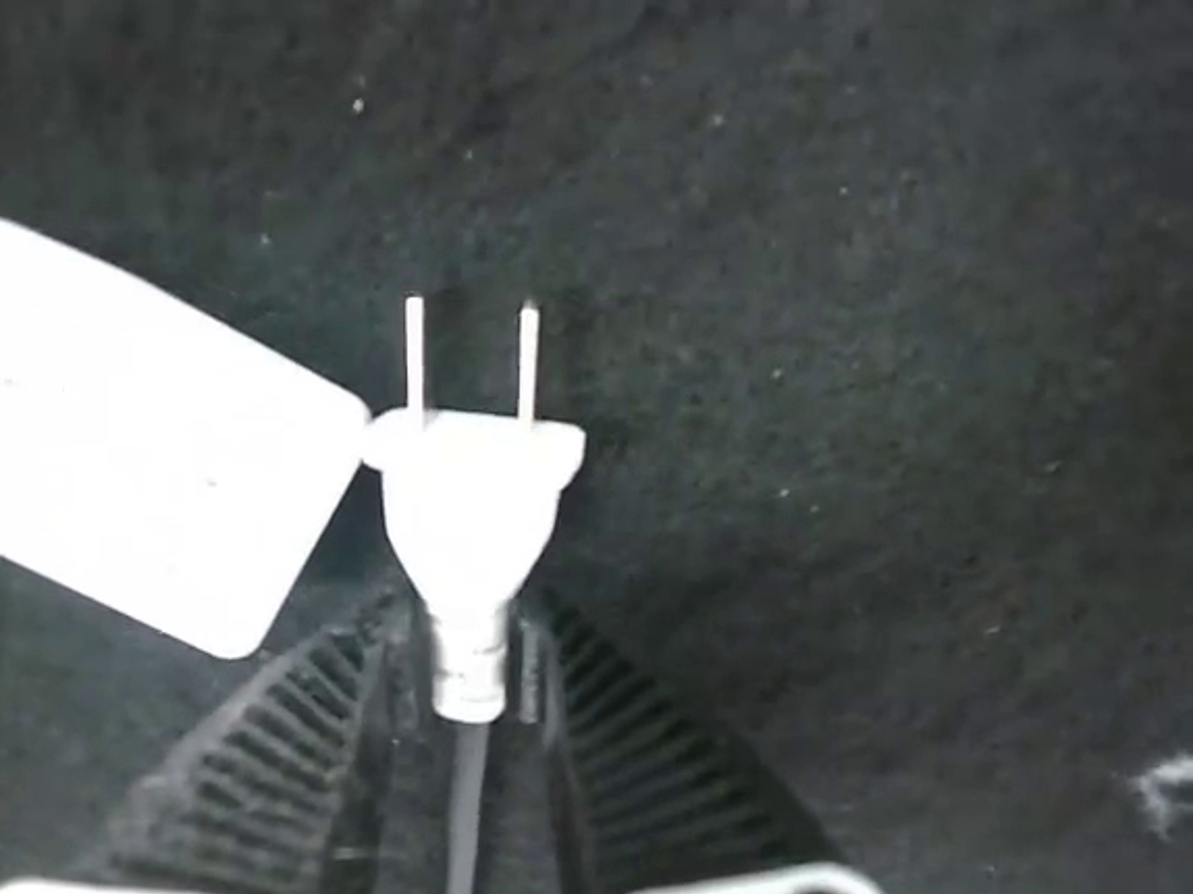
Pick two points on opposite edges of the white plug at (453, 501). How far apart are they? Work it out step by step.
Physical size: about 2.1 cm
Edge pixels: (382, 480), (552, 530)
Size in pixels = sqrt((552 - 382)^2 + (530 - 480)^2) = 177 px
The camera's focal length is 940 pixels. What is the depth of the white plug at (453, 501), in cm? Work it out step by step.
Distance = focal length * physical size / size in pixels = 940 * 2.1 / 177 = 11.2 cm
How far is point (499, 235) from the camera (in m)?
0.10
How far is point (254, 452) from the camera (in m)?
0.10
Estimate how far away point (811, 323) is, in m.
0.11
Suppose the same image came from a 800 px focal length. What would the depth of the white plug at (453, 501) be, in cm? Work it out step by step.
Distance = focal length * physical size / size in pixels = 800 * 2.1 / 177 = 9.5 cm
